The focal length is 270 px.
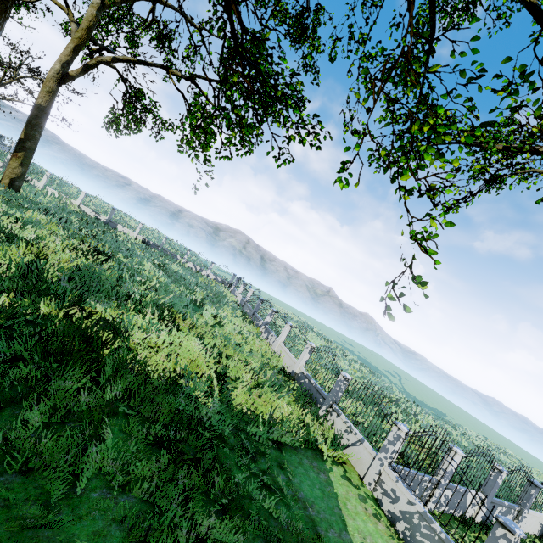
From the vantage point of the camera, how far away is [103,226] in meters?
27.2

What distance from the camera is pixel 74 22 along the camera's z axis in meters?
21.1

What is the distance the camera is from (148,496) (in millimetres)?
4711

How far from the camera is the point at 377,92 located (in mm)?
6176

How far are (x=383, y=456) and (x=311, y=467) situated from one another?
2.53m

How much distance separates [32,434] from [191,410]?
3214 millimetres

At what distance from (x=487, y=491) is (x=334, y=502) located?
8.63 meters

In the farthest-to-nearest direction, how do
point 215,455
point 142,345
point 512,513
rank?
point 512,513, point 142,345, point 215,455

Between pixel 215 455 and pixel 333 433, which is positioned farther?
pixel 333 433

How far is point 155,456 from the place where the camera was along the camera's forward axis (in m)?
5.32

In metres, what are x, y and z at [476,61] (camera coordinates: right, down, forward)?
(4.74, -4.86, 6.28)

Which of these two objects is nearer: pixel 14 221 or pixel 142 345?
pixel 142 345

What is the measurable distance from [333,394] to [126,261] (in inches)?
580

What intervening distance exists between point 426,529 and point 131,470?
7.70m

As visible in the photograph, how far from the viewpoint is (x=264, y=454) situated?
7.53 m

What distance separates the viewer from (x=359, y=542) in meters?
6.36

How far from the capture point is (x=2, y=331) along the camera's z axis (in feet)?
21.1

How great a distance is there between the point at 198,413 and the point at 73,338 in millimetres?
4234

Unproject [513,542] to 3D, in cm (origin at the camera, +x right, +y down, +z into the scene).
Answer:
(522, 584, 585)

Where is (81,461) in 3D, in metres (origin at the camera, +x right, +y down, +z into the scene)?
(-3.19, 3.19, 4.54)

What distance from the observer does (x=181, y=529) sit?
4508 millimetres

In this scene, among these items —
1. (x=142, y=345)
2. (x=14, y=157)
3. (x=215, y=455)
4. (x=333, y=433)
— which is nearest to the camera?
(x=215, y=455)

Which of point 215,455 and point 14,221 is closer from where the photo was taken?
point 215,455
